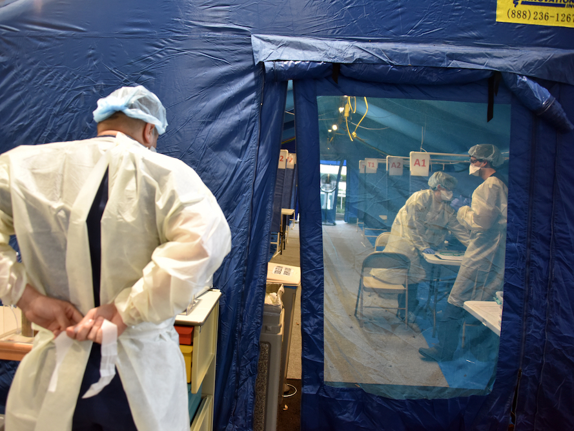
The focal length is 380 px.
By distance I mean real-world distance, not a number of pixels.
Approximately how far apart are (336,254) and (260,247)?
1.31ft

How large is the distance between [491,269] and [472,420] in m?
0.81

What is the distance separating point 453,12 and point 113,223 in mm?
1906

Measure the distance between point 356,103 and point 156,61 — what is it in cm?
104

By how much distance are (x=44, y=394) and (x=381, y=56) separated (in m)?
1.83

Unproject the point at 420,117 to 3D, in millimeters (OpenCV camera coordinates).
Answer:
(682, -504, 1934)

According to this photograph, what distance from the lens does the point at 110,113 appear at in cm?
106

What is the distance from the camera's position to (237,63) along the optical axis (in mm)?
1896

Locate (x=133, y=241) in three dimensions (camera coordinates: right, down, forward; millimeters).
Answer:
(-391, 67, 952)

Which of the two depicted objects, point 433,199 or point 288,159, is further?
point 288,159

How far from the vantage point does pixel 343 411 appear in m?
2.00

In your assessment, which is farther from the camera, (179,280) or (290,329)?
(290,329)

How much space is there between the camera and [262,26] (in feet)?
6.22

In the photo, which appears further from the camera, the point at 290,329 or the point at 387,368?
the point at 290,329

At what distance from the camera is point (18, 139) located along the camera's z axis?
191 centimetres

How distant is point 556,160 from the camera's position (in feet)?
6.27

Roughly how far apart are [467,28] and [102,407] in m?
2.20

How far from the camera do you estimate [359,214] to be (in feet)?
6.51

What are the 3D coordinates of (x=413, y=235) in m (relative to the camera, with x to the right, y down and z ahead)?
(0.66, 0.10, 1.97)

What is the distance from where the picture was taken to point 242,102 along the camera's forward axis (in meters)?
1.90

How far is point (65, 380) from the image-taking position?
0.92 m

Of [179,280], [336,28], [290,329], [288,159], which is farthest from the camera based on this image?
[288,159]

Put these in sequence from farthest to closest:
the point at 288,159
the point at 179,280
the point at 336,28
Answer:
the point at 288,159, the point at 336,28, the point at 179,280
